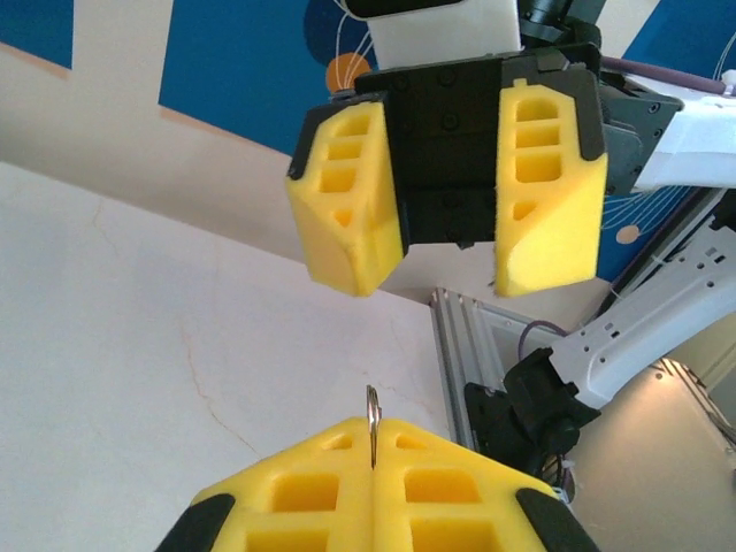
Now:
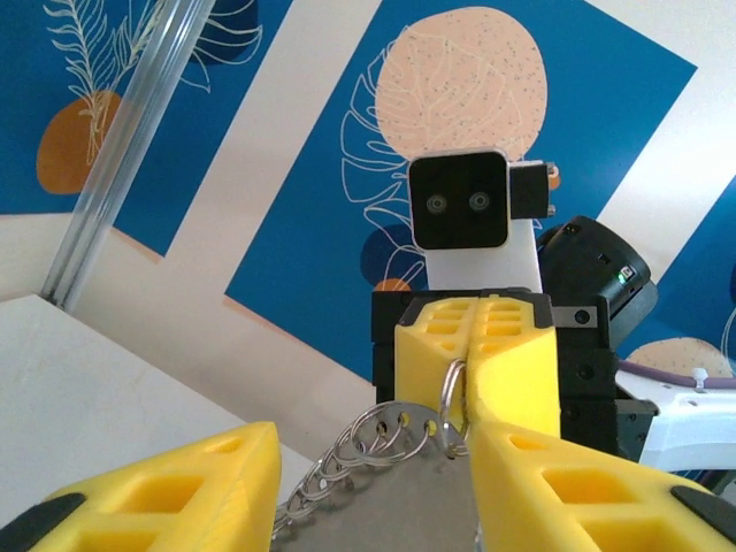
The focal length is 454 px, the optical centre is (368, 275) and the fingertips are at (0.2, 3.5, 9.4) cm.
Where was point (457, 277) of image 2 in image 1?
[415, 48]
